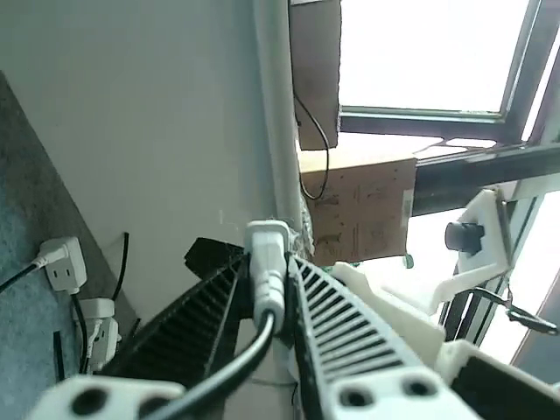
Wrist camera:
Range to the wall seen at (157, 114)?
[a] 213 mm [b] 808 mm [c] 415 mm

[c]

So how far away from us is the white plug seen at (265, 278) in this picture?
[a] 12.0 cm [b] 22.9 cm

[a]

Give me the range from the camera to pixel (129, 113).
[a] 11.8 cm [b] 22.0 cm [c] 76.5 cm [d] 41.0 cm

[d]

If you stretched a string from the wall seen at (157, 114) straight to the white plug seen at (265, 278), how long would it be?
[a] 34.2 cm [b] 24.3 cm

[a]

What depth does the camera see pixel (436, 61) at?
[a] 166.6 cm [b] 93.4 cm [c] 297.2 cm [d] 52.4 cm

[b]

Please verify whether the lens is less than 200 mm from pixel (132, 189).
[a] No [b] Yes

[a]

